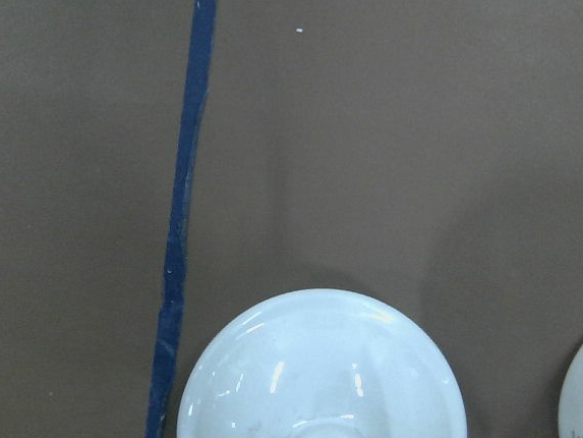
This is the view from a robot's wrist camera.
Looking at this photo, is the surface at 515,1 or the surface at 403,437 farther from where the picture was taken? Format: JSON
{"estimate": "surface at 515,1"}
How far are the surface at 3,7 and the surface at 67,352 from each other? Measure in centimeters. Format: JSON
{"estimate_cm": 14.7}
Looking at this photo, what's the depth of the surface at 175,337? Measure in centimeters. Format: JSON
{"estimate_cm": 19.2}
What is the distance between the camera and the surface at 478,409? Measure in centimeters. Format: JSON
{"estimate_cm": 19.1}
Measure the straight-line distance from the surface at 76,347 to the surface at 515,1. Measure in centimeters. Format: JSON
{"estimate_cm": 23.3}
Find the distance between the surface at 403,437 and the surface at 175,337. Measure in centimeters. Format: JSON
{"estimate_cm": 9.6}
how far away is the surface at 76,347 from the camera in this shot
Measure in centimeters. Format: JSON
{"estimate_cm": 19.2}
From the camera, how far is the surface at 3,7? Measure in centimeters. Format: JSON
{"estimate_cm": 20.1}
